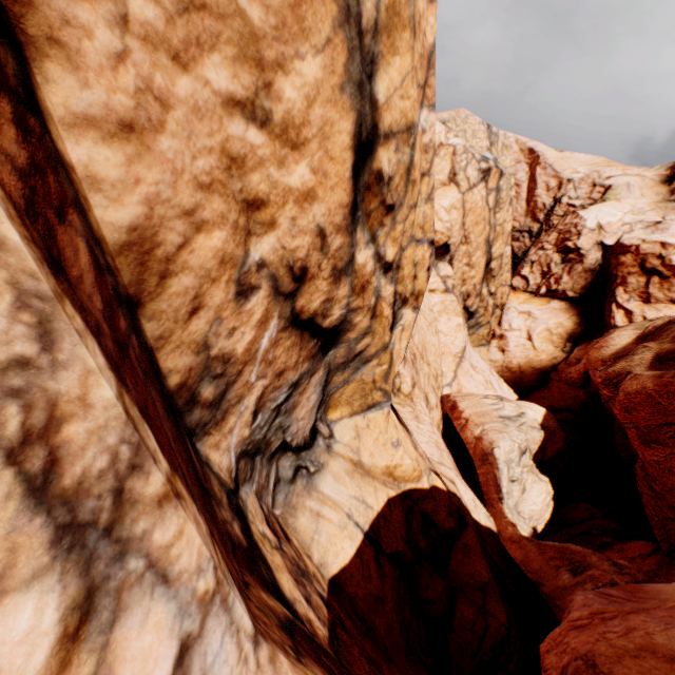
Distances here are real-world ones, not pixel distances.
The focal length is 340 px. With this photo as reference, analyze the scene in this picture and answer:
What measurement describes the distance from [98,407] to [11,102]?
2139 mm

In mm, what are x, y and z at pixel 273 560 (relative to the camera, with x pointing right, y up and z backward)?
(-1187, -4149, -6277)

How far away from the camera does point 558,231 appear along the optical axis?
121 feet

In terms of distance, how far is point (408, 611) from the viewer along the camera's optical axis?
889 cm

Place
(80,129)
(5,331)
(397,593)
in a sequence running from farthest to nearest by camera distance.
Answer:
(397,593), (80,129), (5,331)

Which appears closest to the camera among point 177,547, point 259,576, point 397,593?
point 177,547

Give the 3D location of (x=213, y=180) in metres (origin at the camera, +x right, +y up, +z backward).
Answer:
(-1.60, 2.02, -4.36)

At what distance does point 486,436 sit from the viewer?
16688 mm

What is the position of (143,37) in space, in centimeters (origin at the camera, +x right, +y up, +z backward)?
(-184, 286, -321)

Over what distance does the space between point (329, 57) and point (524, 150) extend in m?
50.7

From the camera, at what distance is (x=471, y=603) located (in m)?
10.1

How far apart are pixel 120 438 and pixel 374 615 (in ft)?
28.2

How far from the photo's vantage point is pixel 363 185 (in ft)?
23.2

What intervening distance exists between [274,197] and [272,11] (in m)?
2.21

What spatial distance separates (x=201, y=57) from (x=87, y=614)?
5084 millimetres

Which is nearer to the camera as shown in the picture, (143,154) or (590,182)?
(143,154)

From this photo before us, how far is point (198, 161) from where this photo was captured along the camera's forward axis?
409 cm

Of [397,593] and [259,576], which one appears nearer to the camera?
[259,576]

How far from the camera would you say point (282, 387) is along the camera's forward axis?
7629 millimetres

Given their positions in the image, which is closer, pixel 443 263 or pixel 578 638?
pixel 578 638

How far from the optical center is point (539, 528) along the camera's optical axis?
1755 centimetres

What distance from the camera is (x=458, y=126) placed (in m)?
28.0

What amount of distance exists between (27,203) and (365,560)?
9.82 m
